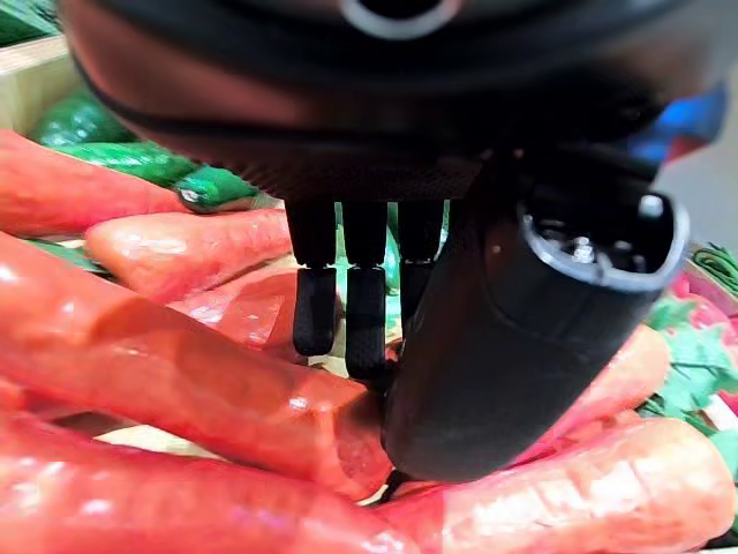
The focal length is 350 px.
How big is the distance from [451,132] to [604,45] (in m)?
0.02

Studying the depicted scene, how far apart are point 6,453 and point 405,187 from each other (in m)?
0.09

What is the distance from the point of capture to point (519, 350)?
0.165ft

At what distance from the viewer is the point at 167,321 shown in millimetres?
85

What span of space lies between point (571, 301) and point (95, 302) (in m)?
0.09

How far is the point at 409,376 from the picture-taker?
0.07 m

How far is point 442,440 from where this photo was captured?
7.0 centimetres

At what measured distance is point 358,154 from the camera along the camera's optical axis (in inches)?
2.29

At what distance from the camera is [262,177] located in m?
0.07

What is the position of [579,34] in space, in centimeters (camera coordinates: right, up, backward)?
(2.2, 2.9, -3.9)

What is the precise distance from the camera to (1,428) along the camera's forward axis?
0.208 ft

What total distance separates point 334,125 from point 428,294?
0.099ft

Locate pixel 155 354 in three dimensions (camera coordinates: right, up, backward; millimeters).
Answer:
(-51, -14, -79)

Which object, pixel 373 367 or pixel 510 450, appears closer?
pixel 510 450

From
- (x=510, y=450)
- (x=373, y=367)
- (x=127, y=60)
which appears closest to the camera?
(x=127, y=60)

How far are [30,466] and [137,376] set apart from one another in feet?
0.07

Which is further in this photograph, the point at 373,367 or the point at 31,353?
the point at 373,367

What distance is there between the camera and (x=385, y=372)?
0.12 meters

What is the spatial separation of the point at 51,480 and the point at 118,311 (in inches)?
1.35

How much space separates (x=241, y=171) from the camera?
66mm

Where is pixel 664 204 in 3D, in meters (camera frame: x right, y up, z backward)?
(0.038, 0.012, -0.047)

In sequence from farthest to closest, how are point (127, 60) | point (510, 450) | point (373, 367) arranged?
point (373, 367), point (510, 450), point (127, 60)
